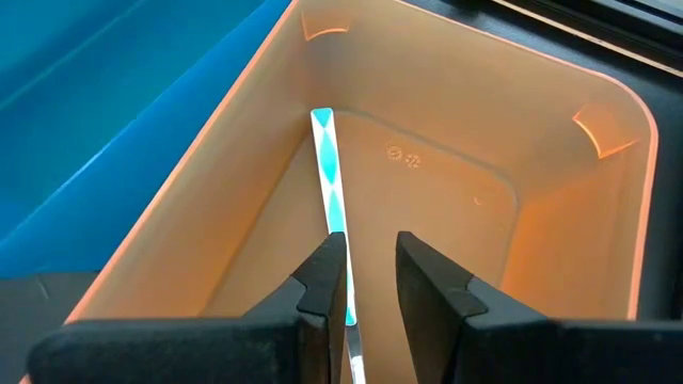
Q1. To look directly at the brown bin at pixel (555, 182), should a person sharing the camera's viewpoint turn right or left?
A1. right

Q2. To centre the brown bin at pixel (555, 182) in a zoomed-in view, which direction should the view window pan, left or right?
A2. right

